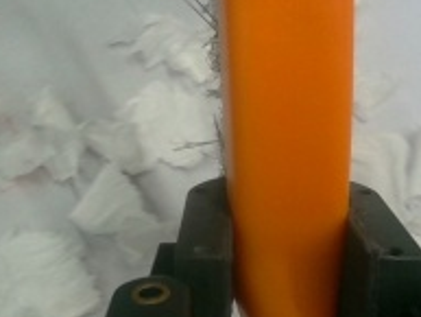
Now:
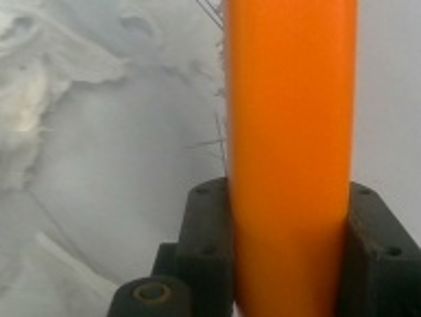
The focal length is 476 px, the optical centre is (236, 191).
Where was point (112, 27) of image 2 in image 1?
hidden
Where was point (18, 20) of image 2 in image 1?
hidden
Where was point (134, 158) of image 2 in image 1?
hidden
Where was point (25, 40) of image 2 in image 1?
hidden
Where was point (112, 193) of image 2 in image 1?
hidden
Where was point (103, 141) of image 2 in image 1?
hidden
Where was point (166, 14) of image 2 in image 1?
hidden
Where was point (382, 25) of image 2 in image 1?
out of view
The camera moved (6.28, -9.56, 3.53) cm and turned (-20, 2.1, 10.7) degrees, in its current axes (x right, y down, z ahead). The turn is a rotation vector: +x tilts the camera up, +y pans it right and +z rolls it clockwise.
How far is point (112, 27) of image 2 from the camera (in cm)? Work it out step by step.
In image 1: hidden, so can't triangulate
Depth ≈ 20.0 cm
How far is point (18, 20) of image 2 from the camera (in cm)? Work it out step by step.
In image 1: hidden, so can't triangulate
Depth ≈ 19.4 cm
